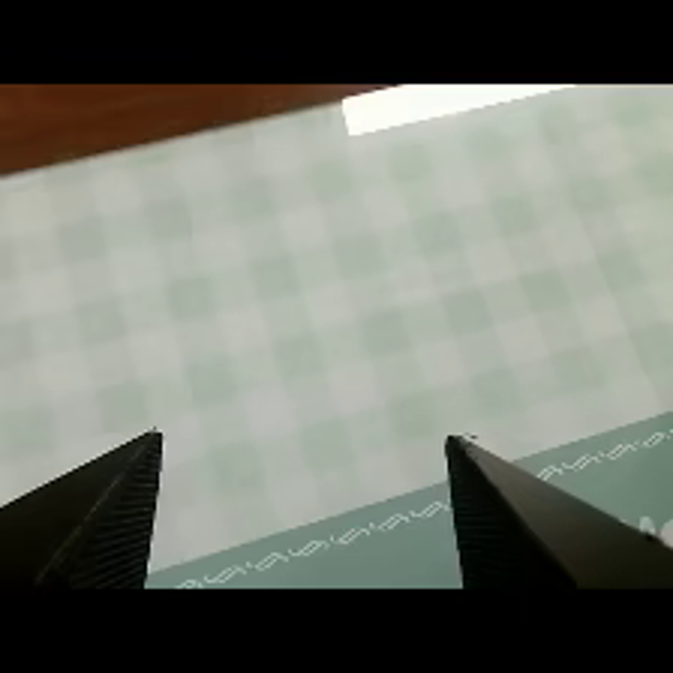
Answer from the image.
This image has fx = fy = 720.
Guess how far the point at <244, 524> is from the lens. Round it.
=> About 0.58m from the camera.
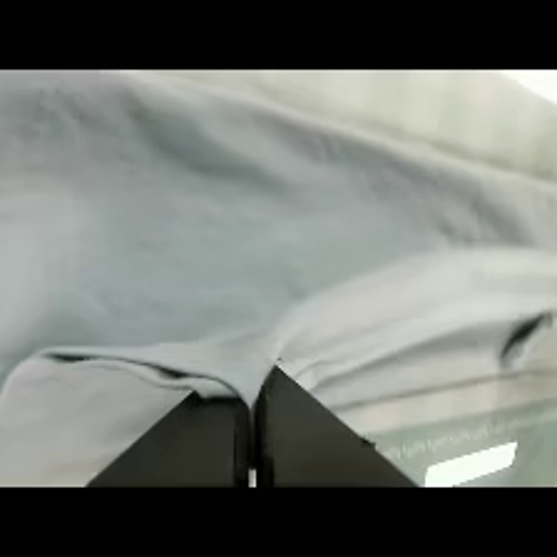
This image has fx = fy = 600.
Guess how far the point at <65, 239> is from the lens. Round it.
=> About 0.25m from the camera.
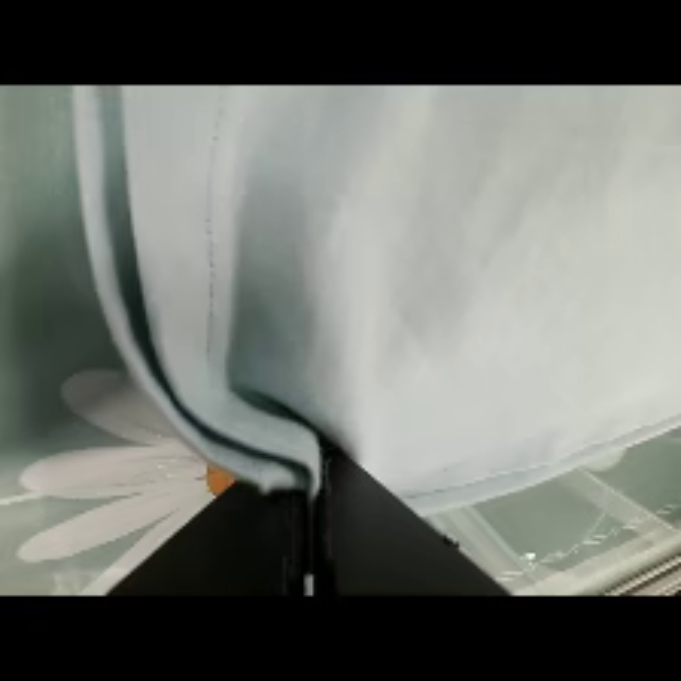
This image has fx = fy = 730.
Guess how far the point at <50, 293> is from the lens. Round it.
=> About 0.12m from the camera.
